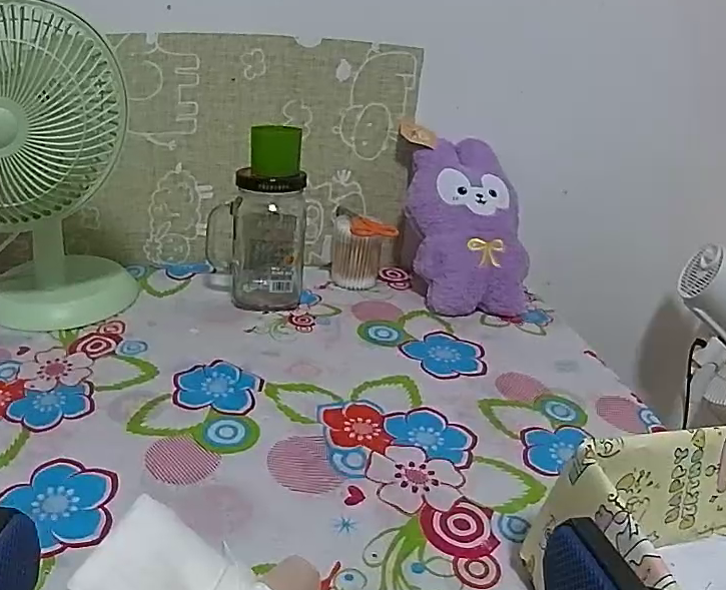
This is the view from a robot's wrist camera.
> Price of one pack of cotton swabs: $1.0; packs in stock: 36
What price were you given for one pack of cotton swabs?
One pack of cotton swabs is priced at $1.0.
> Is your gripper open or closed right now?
It looks open, with the two blue jaws far apart at the edges of the view.
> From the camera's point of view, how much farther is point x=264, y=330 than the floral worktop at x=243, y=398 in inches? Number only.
4.6
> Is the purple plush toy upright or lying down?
The purple plush toy is upright.
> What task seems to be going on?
Unclear, perhaps tidying items on a table.
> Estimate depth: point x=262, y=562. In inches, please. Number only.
12.9
